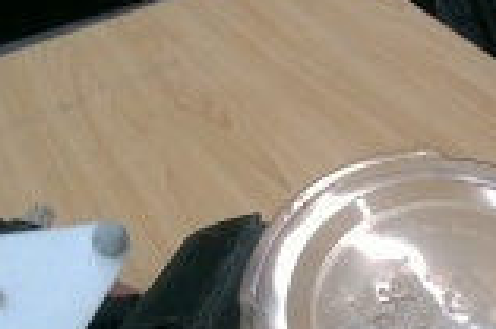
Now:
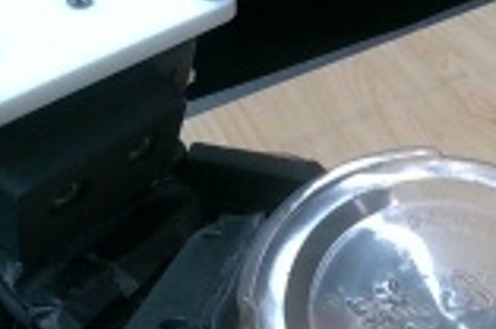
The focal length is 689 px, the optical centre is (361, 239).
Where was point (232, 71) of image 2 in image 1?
out of view
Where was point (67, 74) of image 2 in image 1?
out of view
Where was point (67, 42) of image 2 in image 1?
out of view
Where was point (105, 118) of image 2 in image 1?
out of view
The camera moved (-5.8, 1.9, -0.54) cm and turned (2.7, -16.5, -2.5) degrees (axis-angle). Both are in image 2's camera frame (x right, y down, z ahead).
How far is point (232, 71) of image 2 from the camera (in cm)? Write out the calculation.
In image 1: out of view, so can't triangulate
Depth ≈ 144.5 cm
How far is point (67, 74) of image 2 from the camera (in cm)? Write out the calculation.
In image 1: out of view, so can't triangulate
Depth ≈ 12.0 cm
